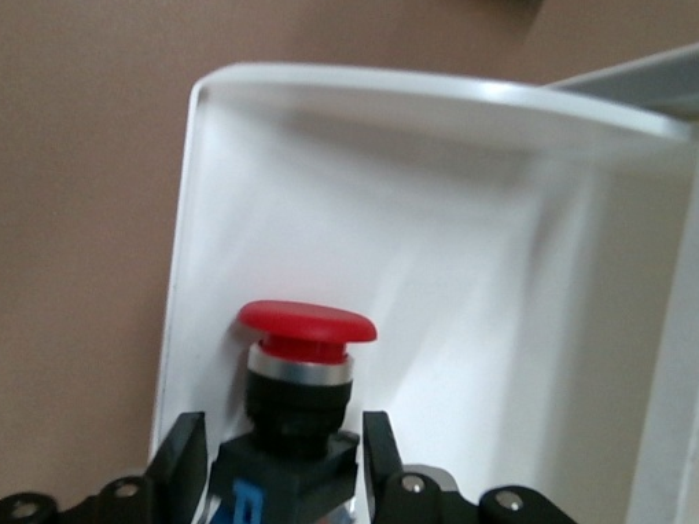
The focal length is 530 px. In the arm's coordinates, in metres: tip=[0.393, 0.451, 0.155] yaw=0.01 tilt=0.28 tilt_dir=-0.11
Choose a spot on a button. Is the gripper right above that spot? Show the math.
Button: at (294, 394)
Where the gripper would land: (282, 437)
Gap right in the picture ≈ -0.001 m
Gap up in the picture ≈ 0.023 m
Picture right, in the arm's axes = (cos(yaw), sin(yaw)) = (cos(0.01), sin(0.01)) = (1.000, 0.010)
Picture up, in the arm's axes = (-sin(yaw), cos(yaw)) = (-0.010, 1.000)
Move = gap right × picture right + gap up × picture up = -0.001 × (1.000, 0.010) + 0.023 × (-0.010, 1.000) = (-0.001, 0.023) m
Target = tip + move = (0.393, 0.451) + (-0.001, 0.023) = (0.392, 0.474) m
Distance to move = √((-0.001)² + 0.023²) = 0.023 m
Lined up (within 0.02 m)? 0.023 ≥ 0.02, so no
